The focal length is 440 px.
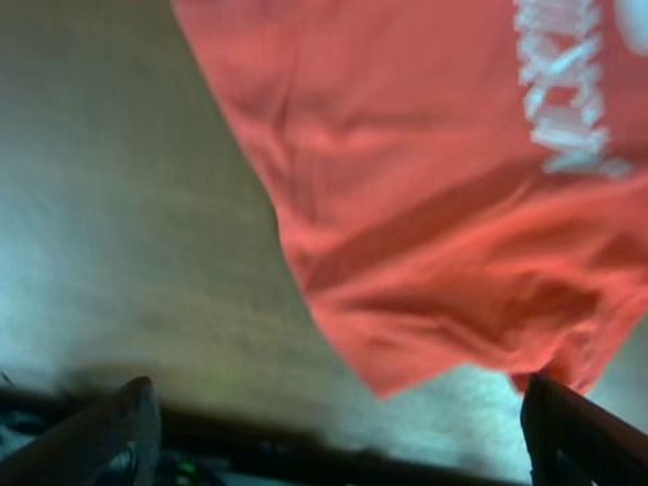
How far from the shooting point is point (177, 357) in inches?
10.67

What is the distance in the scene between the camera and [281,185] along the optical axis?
0.24 metres

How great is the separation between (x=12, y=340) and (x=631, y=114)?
1.254 ft

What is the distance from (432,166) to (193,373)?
0.19 meters

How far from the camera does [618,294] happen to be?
270 millimetres

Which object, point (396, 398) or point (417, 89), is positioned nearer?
point (417, 89)

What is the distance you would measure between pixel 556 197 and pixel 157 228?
0.758 feet

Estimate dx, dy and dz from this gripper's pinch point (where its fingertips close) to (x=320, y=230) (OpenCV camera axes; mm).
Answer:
(-5, -41, 157)

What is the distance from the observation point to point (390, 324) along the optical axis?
0.885ft

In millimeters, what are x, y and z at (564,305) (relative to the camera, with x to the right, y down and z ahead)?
(153, 40, 270)

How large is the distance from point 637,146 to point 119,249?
0.30m

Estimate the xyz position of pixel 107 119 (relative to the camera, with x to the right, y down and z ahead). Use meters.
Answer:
(-0.112, -0.064, 0.232)

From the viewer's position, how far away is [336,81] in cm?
23.1

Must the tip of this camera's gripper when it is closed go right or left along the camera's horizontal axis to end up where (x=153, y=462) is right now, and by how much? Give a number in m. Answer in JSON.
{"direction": "left", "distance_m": 0.040}

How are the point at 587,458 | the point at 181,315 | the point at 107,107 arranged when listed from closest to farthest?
1. the point at 587,458
2. the point at 107,107
3. the point at 181,315

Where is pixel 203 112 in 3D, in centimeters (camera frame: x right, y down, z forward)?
(-6.3, -6.8, 23.3)

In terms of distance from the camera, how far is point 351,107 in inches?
9.23

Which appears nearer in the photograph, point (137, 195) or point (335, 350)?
point (137, 195)

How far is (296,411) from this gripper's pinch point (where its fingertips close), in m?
0.20

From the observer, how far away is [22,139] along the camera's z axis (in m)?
0.23

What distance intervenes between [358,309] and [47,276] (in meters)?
0.18

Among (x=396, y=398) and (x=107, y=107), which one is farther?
(x=396, y=398)

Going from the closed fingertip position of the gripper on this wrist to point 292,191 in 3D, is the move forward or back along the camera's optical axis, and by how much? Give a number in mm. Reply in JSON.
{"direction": "forward", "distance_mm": 151}

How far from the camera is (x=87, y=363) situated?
0.885ft

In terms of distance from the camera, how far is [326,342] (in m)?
0.27

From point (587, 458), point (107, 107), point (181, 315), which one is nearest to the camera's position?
point (587, 458)

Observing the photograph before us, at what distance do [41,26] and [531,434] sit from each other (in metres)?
0.27
